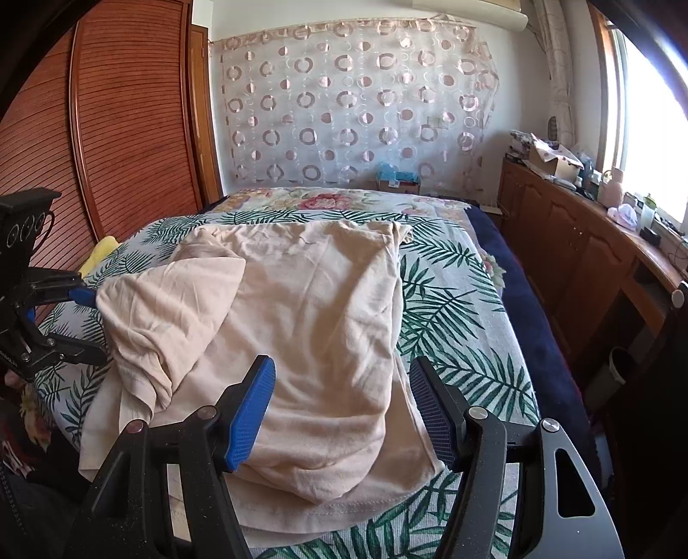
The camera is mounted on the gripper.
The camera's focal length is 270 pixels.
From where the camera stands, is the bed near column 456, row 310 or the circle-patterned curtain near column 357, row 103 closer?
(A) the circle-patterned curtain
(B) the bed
B
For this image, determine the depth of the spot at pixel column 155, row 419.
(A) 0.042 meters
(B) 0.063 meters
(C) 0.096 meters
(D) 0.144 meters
D
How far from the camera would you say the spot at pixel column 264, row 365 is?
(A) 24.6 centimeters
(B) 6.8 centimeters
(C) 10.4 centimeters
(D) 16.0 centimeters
C
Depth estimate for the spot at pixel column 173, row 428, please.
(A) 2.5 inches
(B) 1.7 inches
A
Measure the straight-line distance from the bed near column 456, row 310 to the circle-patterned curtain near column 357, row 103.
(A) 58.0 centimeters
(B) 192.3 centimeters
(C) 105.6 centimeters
B
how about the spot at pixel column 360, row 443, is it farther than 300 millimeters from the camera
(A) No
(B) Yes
A
